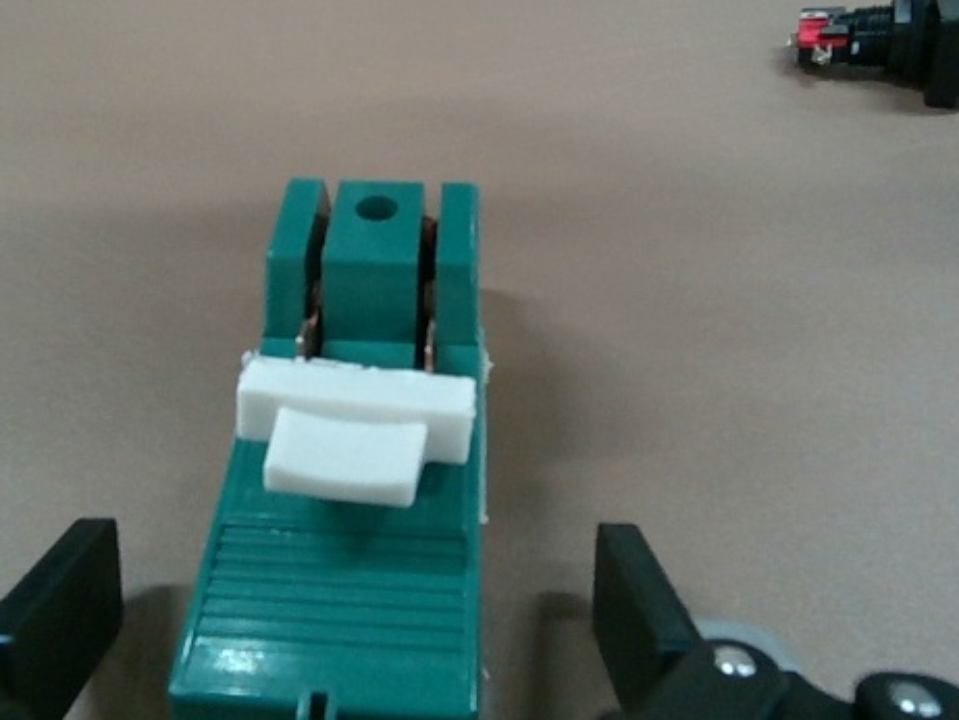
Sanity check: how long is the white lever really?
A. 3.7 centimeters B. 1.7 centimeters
A. 3.7 centimeters

